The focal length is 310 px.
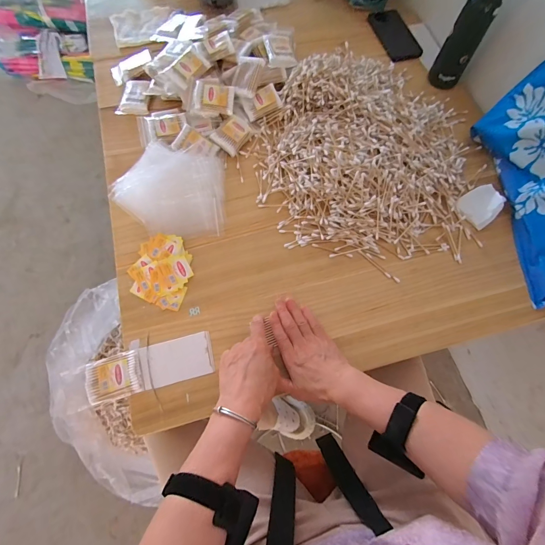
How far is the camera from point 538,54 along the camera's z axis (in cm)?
51.2

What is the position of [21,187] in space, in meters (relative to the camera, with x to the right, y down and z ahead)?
(-0.972, -0.330, 1.204)

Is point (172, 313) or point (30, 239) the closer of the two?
point (172, 313)

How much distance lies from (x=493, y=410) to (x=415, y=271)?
1.775 ft

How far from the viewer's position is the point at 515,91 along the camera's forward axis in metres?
0.518

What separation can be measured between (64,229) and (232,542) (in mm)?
1162

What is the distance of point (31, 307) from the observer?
3.435ft

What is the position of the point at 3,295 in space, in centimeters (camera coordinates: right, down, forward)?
(-94.1, 7.9, 108.8)

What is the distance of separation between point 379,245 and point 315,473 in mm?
374

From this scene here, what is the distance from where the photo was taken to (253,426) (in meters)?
0.357

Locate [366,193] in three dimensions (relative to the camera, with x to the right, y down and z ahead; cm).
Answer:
(16.3, -13.7, 53.6)

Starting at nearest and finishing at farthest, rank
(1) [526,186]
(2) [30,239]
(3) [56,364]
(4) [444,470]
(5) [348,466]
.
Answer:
(4) [444,470] → (5) [348,466] → (1) [526,186] → (3) [56,364] → (2) [30,239]

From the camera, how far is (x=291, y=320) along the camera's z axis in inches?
18.55

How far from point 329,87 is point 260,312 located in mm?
439

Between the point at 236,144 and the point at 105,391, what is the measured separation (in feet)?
1.524

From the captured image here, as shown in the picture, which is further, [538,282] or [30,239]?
[30,239]

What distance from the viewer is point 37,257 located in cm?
113.2

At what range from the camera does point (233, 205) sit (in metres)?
0.554

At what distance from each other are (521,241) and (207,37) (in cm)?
67.9

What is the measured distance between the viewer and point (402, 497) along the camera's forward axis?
386mm

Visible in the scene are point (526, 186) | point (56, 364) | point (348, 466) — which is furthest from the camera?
point (56, 364)

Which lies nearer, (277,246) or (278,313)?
(278,313)

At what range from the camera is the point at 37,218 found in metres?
1.190
